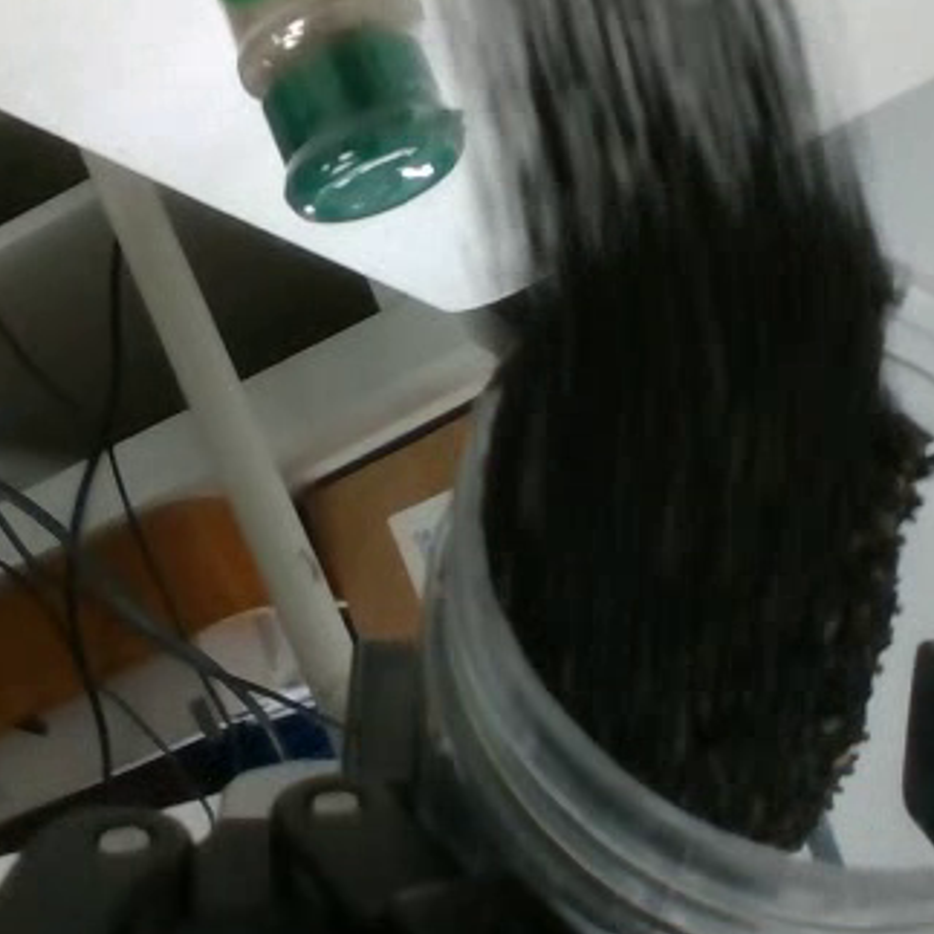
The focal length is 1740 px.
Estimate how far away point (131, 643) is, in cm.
123.1
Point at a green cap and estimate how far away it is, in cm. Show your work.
Location: (365, 131)
Edges: (318, 46), (397, 204)
Apparent size = √((397 − 318)² + (204 − 46)²) = 177 px
True size ≈ 3.4 cm
Distance = focal length × true size ÷ apparent size = 1740 × 3.4 ÷ 177 = 33.4 cm
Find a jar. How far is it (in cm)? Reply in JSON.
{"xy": [322, 7], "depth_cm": 32.7}
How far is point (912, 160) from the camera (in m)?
1.011
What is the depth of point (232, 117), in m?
0.522
